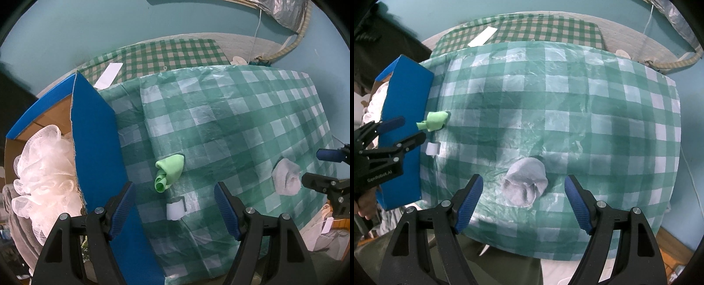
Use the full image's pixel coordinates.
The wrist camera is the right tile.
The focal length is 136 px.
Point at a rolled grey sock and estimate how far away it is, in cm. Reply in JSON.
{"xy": [526, 183], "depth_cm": 14.4}
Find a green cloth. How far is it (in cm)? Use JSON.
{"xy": [434, 120], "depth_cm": 20.2}
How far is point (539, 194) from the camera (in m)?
0.158
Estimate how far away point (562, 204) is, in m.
0.178
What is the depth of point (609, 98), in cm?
17.2
